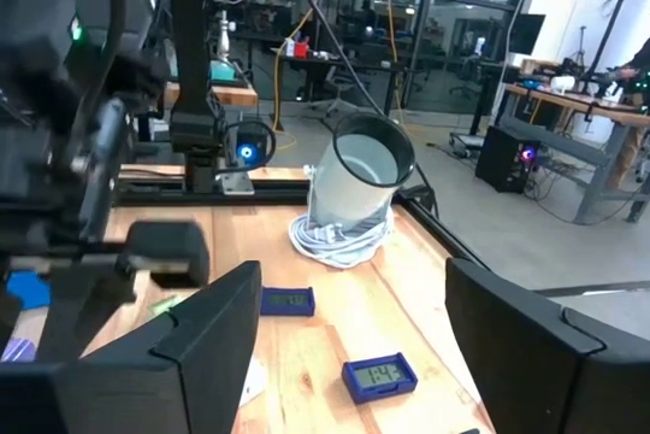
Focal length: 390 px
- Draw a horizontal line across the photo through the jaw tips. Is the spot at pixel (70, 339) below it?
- Yes.
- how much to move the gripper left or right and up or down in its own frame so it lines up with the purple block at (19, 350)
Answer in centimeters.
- The gripper should go 25.9 centimeters left and 15.9 centimeters down.
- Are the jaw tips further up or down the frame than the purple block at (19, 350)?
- In the frame, the jaw tips appear further up.
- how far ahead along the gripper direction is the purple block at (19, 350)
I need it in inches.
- That'd be 6.4 inches.
